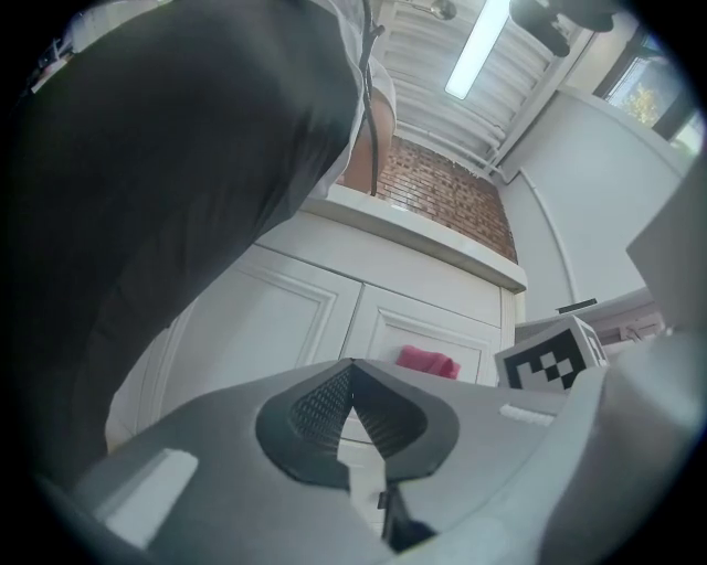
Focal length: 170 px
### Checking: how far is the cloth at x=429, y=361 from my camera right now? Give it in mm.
About 182 mm.

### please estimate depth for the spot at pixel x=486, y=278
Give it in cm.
28.5 cm, roughly.

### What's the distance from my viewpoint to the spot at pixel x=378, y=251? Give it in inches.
Estimated at 10.8 in.

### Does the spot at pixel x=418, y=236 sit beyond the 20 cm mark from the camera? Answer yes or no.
yes

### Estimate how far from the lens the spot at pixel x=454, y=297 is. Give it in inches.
Roughly 10.4 in.

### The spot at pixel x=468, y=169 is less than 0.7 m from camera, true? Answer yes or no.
no

